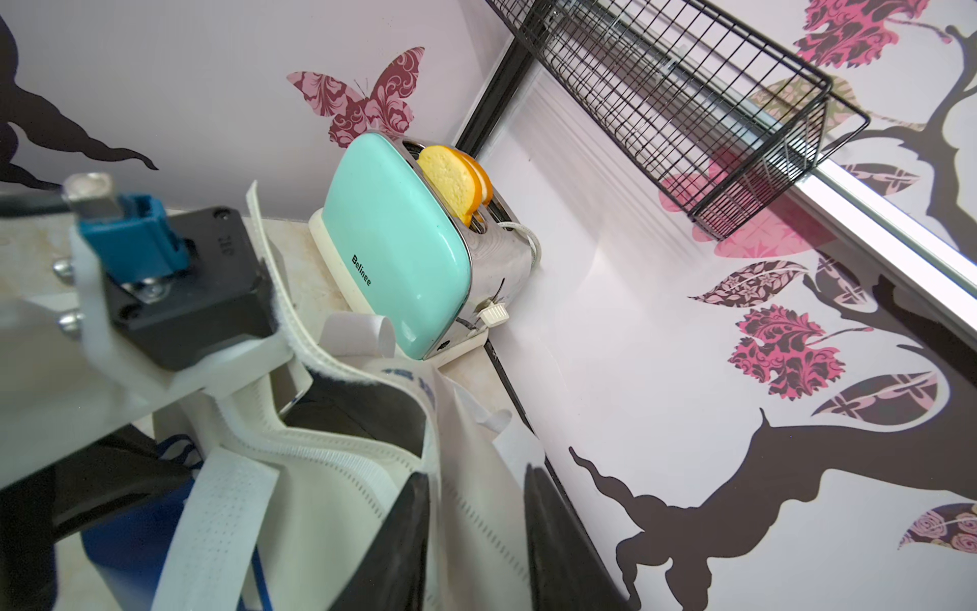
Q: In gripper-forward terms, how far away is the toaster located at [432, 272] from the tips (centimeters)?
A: 27.3
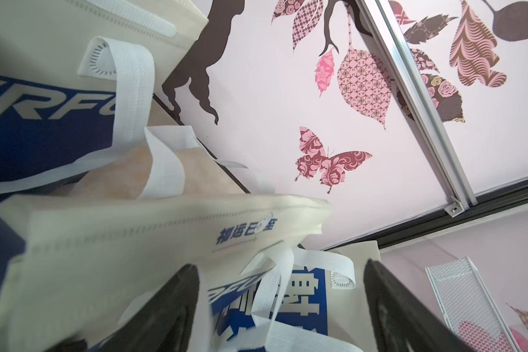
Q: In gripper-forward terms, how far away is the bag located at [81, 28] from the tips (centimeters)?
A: 9.2
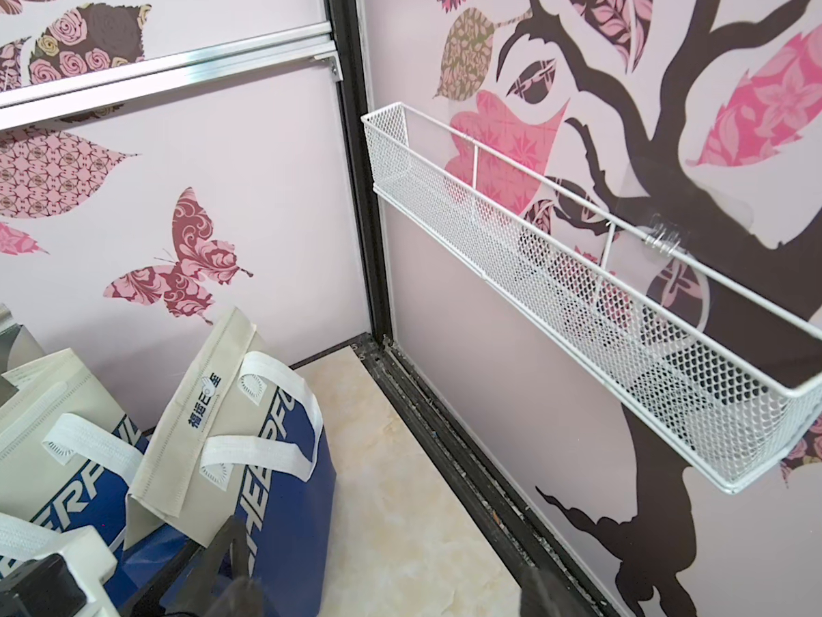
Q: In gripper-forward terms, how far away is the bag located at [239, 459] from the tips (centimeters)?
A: 23.6
